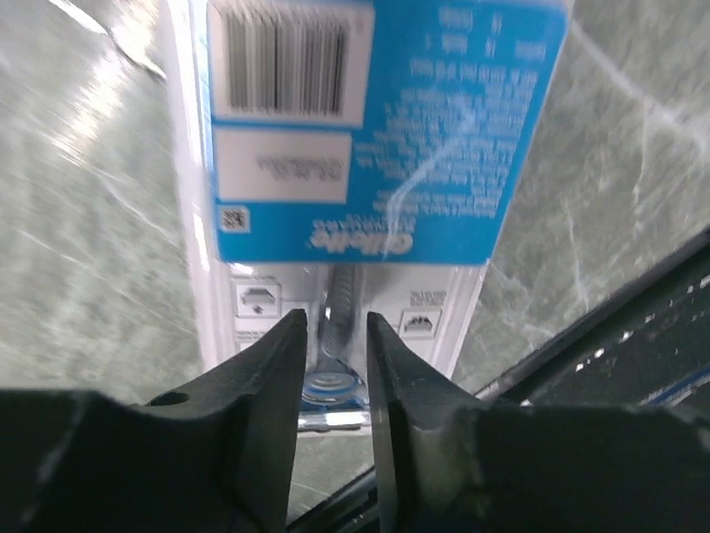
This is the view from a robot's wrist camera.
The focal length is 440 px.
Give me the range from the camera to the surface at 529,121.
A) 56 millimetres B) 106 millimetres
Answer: B
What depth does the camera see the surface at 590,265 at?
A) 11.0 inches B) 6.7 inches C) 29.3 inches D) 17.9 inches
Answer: B
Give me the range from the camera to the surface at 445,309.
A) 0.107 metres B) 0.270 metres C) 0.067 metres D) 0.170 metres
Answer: D
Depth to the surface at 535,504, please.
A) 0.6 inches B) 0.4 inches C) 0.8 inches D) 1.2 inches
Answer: D
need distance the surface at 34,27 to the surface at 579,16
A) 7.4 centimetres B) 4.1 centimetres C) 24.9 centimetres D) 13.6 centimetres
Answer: D
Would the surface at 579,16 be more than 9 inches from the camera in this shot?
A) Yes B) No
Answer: B
